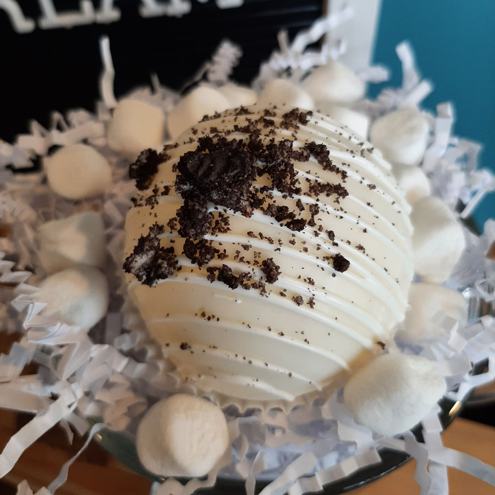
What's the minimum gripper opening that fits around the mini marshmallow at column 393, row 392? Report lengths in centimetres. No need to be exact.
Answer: ~1 centimeter
